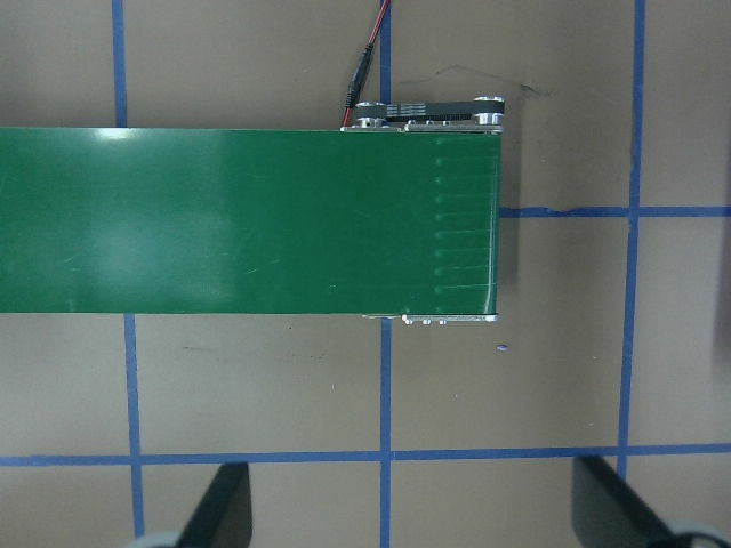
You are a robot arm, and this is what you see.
Find the distance between pixel (x=205, y=227) and the camera. Report lengths in cm. -> 43.1
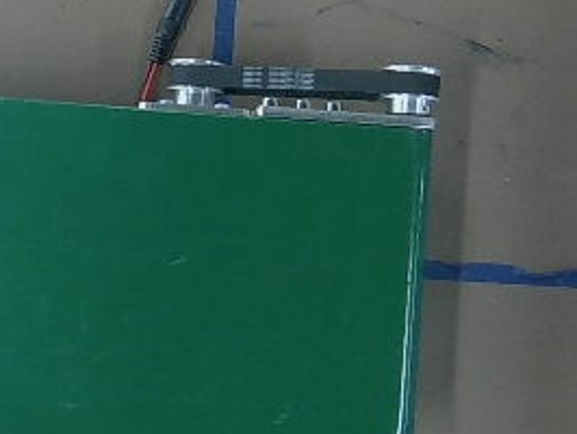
Find the distance between pixel (x=5, y=248) and the camera. Report lengths in cm. -> 42.8
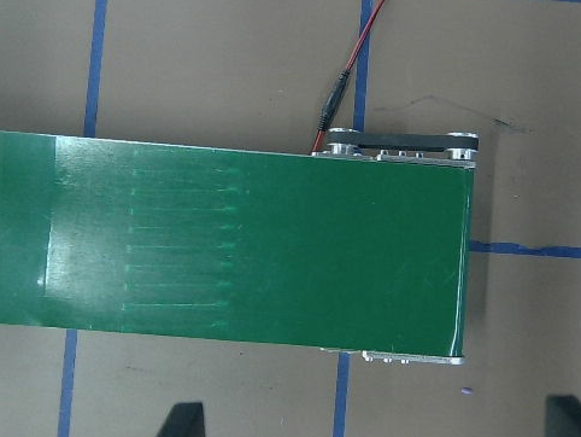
Find the distance between pixel (x=245, y=260) and the camera. Report lengths in cm. -> 44.4
